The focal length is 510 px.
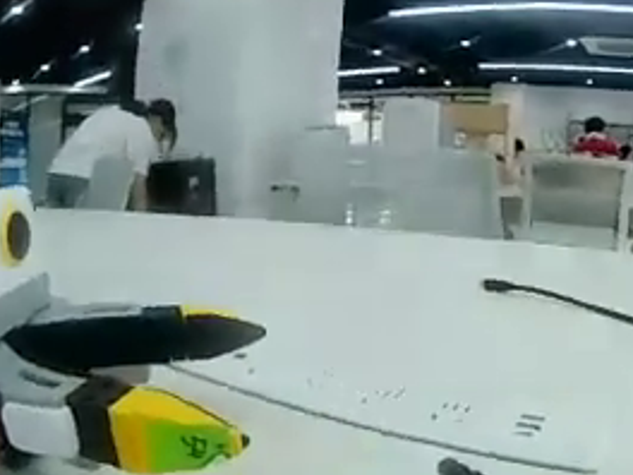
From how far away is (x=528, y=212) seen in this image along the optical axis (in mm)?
1911

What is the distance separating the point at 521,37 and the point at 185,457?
205.79 inches

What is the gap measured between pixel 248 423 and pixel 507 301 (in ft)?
0.989

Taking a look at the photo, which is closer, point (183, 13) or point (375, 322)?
point (375, 322)

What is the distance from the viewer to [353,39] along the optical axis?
525.7 centimetres

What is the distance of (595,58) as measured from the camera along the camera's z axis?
434.1 cm

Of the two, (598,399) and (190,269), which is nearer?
(598,399)

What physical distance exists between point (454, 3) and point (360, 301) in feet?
16.080

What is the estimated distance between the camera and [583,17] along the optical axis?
4.142m

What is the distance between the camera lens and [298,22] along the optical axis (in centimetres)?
305.6

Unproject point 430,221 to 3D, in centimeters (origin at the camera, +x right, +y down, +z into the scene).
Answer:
(24.1, -3.3, 105.8)

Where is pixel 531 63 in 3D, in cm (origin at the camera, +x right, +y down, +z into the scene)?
(203.9, -177.6, 451.2)

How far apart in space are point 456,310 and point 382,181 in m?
0.658

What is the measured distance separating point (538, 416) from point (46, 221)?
127.1 centimetres

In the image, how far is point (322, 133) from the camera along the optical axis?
8.709ft

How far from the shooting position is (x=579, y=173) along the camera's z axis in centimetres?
179.9

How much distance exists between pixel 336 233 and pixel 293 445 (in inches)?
26.42

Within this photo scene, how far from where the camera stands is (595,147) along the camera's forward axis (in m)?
3.661

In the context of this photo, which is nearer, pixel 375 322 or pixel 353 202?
pixel 375 322

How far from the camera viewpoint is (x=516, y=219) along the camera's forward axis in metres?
2.077

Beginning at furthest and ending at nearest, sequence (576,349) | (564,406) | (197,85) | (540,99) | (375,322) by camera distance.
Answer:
(540,99) → (197,85) → (375,322) → (576,349) → (564,406)

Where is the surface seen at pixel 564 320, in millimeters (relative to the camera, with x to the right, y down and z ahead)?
(212, 72, 396)

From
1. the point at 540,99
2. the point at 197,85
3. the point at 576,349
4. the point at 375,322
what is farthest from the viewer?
the point at 540,99
